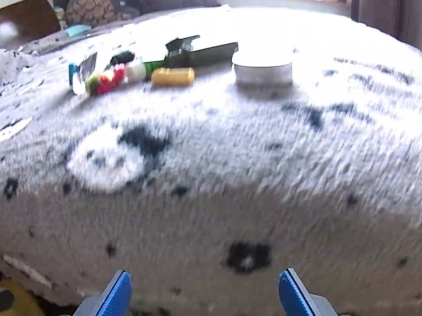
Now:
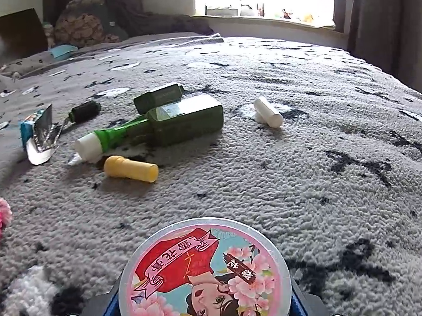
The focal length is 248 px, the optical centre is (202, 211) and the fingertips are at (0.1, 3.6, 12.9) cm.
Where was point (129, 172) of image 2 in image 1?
[172, 77]
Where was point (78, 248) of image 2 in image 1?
[140, 111]
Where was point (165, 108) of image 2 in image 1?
[194, 43]
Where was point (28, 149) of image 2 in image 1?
[73, 84]
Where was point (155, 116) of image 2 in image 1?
[188, 49]
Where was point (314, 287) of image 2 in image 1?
[312, 117]
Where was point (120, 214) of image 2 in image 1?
[169, 96]
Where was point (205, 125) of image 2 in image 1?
[226, 53]
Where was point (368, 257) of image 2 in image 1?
[353, 110]
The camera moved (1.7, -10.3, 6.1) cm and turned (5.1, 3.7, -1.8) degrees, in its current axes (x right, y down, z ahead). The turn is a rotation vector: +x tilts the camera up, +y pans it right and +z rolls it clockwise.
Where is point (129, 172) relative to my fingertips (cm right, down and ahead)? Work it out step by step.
Same point in image 1: (172, 77)
Lens distortion: too large to triangulate
Depth ≈ 21.1 cm
Right of the camera ≈ -6.5 cm
Down from the camera ≈ -3.5 cm
From the fingertips = (right, down, depth) - fingertips = (-6.5, -3.5, 21.1) - (0.1, 3.6, 12.9) = (-6.6, -7.1, 8.2) cm
Would the fingertips close on that exact spot? no
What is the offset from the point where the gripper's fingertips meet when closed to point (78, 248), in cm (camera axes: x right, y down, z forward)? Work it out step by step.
Same point in image 1: (140, 111)
Lens distortion: too large to triangulate
Depth ≈ 15.8 cm
Right of the camera ≈ -8.8 cm
Down from the camera ≈ 2.6 cm
From the fingertips = (right, down, depth) - fingertips = (-8.8, 2.6, 15.8) - (0.1, 3.6, 12.9) = (-8.9, -1.0, 2.9) cm
Would the fingertips close on that exact spot? no
